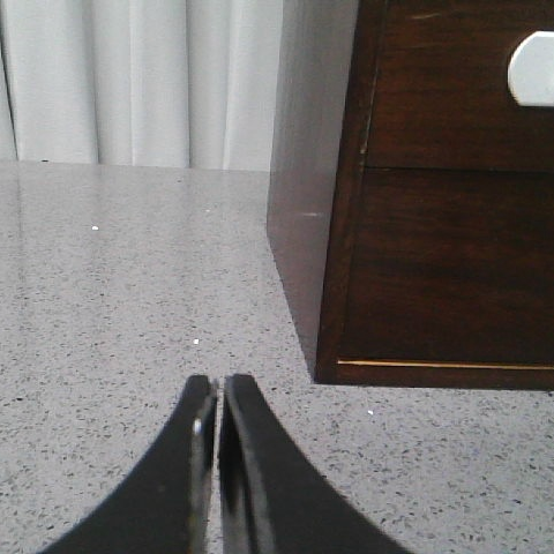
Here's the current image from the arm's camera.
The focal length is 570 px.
**Question:** Sideways, where's the drawer @ (480,87) compared to the fingertips?
**Answer:** Right: 11.4cm.

**Question:** Sideways, where's the white handle @ (549,69) compared to the fingertips?
**Answer:** Right: 14.0cm.

**Question:** Give the along-axis distance from the fingertip plane to the drawer @ (480,87).
**Answer:** ~15.8cm.

**Question:** What's the forward offset of the white handle @ (549,69) from the fingertips along the tool axis?
**Answer:** ~15.3cm.

